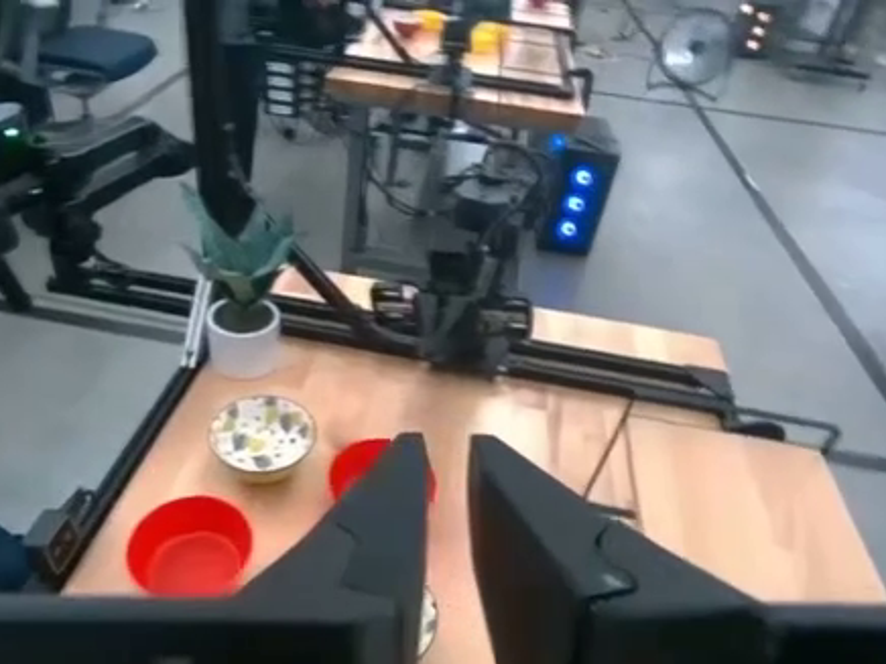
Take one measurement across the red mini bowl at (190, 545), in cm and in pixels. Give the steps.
True span ≈ 11.5 cm
Opposite edges: (129, 546), (250, 546)
Apparent span = 250 - 129 = 121 px
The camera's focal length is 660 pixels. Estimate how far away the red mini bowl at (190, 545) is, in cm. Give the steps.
Distance from the camera = focal length · true span / apparent span = 660 · 11.5 / 121 = 62.7 cm
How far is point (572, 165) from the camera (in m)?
2.578
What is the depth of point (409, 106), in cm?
190.3
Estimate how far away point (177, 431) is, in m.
0.804
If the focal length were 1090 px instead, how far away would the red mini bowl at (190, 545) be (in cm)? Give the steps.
Distance from the camera = focal length · true span / apparent span = 1090 · 11.5 / 121 = 103.6 cm
